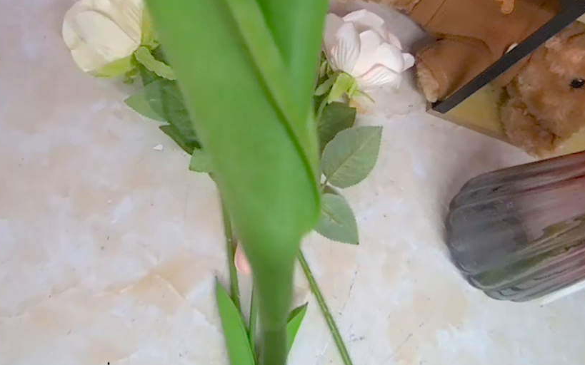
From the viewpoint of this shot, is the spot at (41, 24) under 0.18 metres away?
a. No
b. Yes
a.
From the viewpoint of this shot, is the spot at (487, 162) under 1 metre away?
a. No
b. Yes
b.
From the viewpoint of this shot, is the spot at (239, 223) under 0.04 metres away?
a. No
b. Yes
a.
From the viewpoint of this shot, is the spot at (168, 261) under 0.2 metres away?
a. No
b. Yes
a.
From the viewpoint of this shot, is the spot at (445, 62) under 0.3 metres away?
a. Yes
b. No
b.
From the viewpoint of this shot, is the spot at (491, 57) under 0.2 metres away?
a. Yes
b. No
b.
